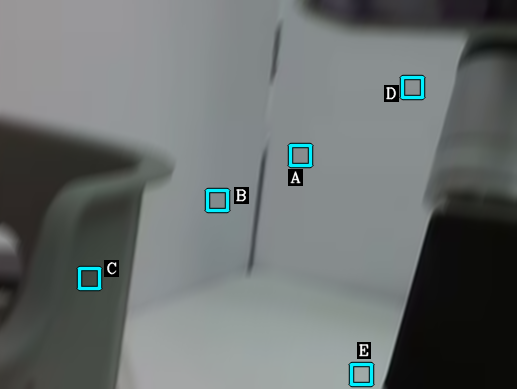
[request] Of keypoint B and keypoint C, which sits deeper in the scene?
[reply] Keypoint B.
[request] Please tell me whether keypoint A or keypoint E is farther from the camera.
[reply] Keypoint A.
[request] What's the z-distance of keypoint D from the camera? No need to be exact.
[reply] 89 cm.
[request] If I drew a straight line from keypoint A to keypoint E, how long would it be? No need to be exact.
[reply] 25 cm.
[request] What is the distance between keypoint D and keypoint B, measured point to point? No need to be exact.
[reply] 18 cm.
